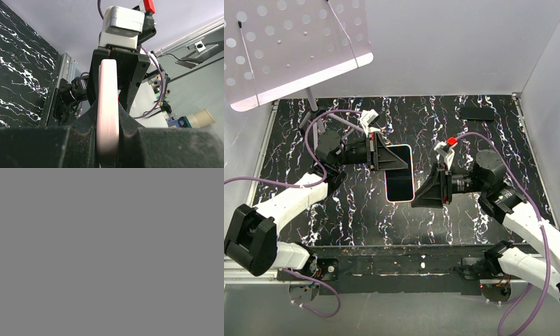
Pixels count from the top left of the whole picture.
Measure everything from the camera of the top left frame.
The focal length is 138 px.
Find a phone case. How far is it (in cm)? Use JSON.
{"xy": [107, 116], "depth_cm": 7.8}
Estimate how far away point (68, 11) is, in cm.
57.7
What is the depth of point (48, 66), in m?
0.581
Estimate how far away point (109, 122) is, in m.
0.077
